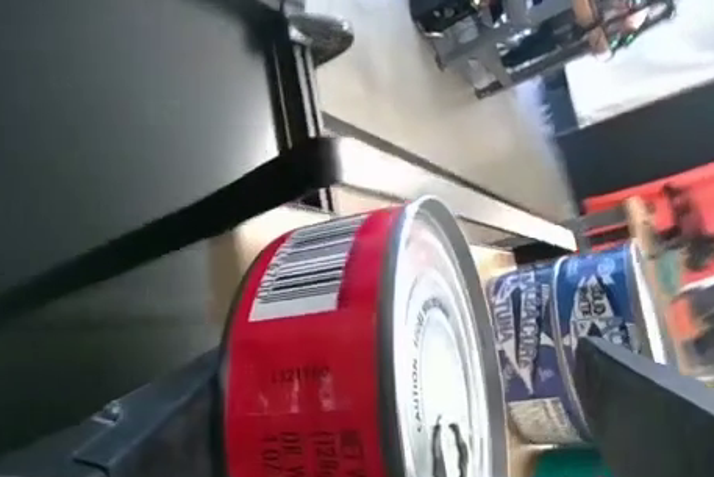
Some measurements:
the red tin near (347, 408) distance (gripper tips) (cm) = 3.5
